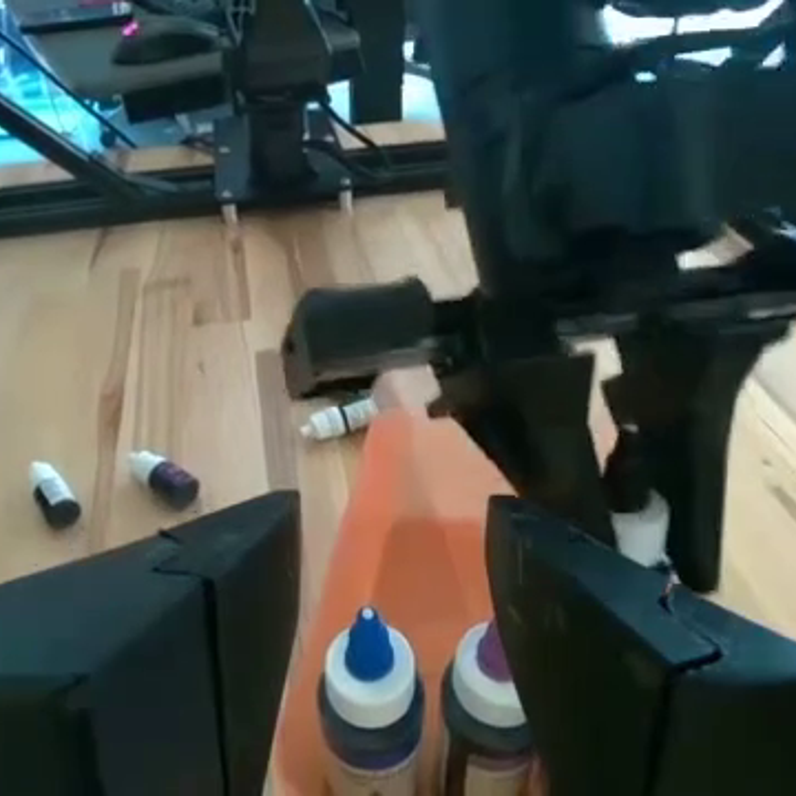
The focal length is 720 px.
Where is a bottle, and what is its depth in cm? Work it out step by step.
Position in the image: (372, 686)
Opposite edges: (319, 700), (423, 700)
Apparent size = 423 − 319 = 104 px
Physical size ≈ 3.1 cm
Depth = focal length × physical size / apparent size = 720 × 3.1 / 104 = 21.5 cm
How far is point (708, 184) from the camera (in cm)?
16.3
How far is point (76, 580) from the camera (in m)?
0.063
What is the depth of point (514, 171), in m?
0.176
